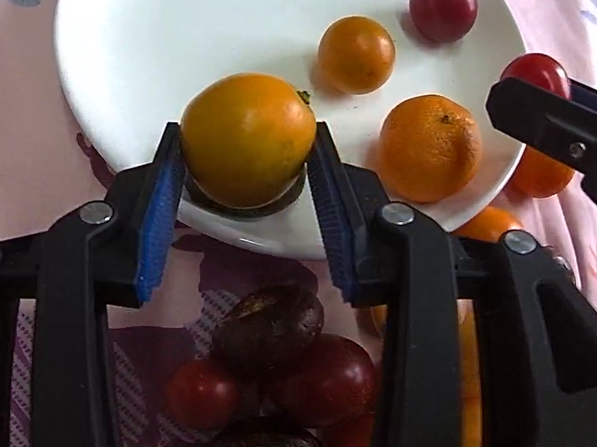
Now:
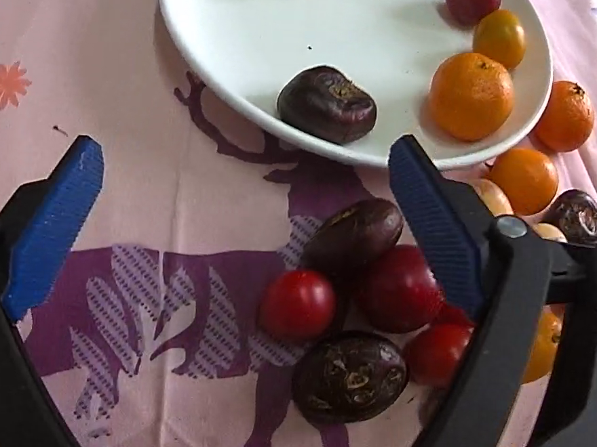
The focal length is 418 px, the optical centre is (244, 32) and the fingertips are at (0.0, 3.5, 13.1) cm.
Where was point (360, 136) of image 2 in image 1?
[283, 207]
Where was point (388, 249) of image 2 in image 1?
[305, 347]
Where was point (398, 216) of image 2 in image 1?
[318, 311]
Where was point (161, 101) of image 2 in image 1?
[63, 150]
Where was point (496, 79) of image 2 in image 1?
[460, 135]
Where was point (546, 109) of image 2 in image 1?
[522, 157]
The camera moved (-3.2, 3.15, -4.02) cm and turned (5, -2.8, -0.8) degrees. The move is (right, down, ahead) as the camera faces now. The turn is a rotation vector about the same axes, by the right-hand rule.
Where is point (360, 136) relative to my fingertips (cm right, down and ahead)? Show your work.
In image 1: (283, 207)
Lens distortion: small
With the camera's turn undone = (283, 207) rotated by (-5, 2.8, 0.8) degrees = (303, 254)
Shift in y = 254 - 136 = 118 px
Pixels from centre = 254 - 32 = 222 px
Depth = (focal length * move down - pixels from centre * move ahead) / shift = (418 * 3.15 - 222 * (-4.02)) / 118 = (1316.7 - (-892.44)) / 118 = 2209.14 / 118 = 18.7 cm
Right of the camera ≈ 5.4 cm
Down from the camera ≈ 4.9 cm
From the fingertips = (right, down, depth) - fingertips = (5.4, 4.9, 18.7) - (0.0, 3.5, 13.1) = (5.4, 1.4, 5.6) cm
Would closing now pinch that exact spot? no
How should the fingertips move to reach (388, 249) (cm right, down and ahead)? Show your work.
In image 1: (305, 347)
Lens distortion: too large to triangulate
Estimated depth ≈ 13.6 cm
Right of the camera ≈ 5.4 cm
Down from the camera ≈ 8.2 cm
From the fingertips = (right, down, depth) - fingertips = (5.4, 8.2, 13.6) - (0.0, 3.5, 13.1) = (5.4, 4.7, 0.5) cm
Would closing now pinch that exact spot? no
